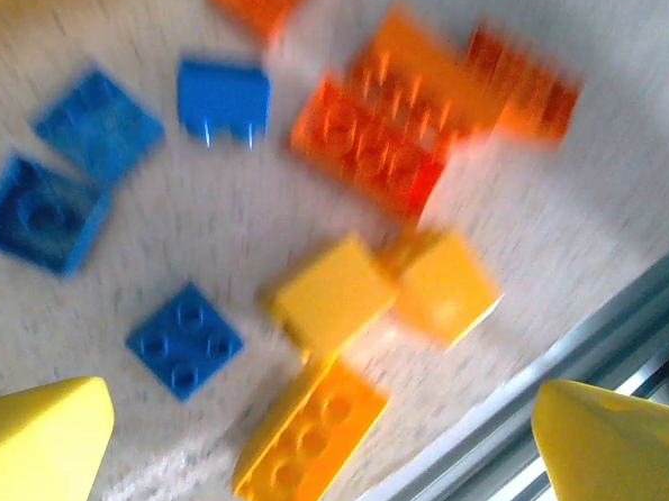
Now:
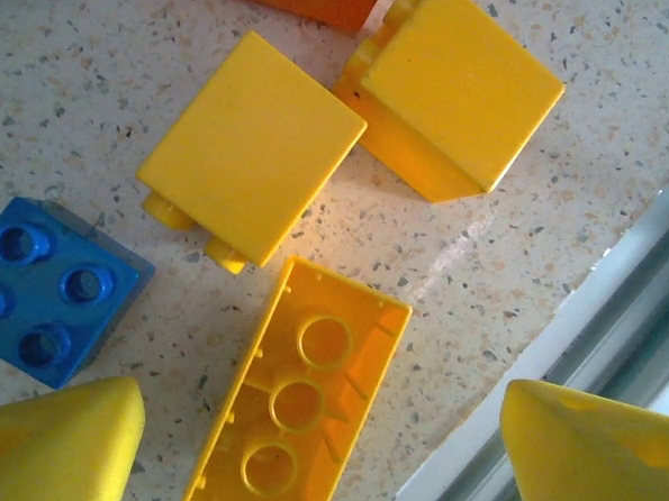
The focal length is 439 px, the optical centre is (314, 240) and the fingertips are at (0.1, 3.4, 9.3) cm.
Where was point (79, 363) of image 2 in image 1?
[197, 389]
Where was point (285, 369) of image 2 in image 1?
[309, 419]
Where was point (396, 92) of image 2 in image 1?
[417, 286]
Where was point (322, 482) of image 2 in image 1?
[315, 491]
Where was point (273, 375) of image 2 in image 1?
[303, 422]
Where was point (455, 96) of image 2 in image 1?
[445, 294]
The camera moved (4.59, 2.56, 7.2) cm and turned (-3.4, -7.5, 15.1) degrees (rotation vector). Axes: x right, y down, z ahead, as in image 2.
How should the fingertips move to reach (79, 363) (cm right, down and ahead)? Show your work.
Same point in image 1: (197, 389)
Lens distortion: small
Corrected for the turn = (197, 389) rotated by (3.4, 7.5, -15.1) degrees = (295, 375)
Parallax in x = 295 − 79 = 216 px
Pixels from centre = 295 − 314 = -19 px
Depth = (focal length × move right − pixels from centre × move ahead) / parallax = (439 × 4.59 − (-19) × 7.2) / 216 = (2015.01 − (-136.8)) / 216 = 2151.81 / 216 = 10.0 cm
Right of the camera = (x − centre x) × depth / focal length = (79 − 314) × 10.0 / 439 = -5.4 cm
Down from the camera = (y − centre y) × depth / focal length = (363 − 240) × 10.0 / 439 = 2.8 cm
From the fingertips = (right, down, depth) − fingertips = (-5.4, 2.8, 10.0) − (0.1, 3.4, 9.3) = (-5.5, -0.6, 0.7) cm
Would closing now pinch that exact spot? no
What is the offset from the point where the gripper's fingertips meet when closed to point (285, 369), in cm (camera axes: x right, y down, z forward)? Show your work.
Same point in image 1: (309, 419)
Lens distortion: small
Corrected for the turn = (309, 419) rotated by (3.4, 7.5, -15.1) degrees = (409, 379)
Parallax in x = 409 − 285 = 124 px
Pixels from centre = 409 − 314 = 95 px
Depth = (focal length × move right − pixels from centre × move ahead) / parallax = (439 × 4.59 − 95 × 7.2) / 124 = (2015.01 − 684) / 124 = 1331.01 / 124 = 10.7 cm
Right of the camera = (x − centre x) × depth / focal length = (285 − 314) × 10.7 / 439 = -0.7 cm
Down from the camera = (y − centre y) × depth / focal length = (369 − 240) × 10.7 / 439 = 3.1 cm
From the fingertips = (right, down, depth) − fingertips = (-0.7, 3.1, 10.7) − (0.1, 3.4, 9.3) = (-0.8, -0.3, 1.4) cm
Would closing now pinch that exact spot? maybe
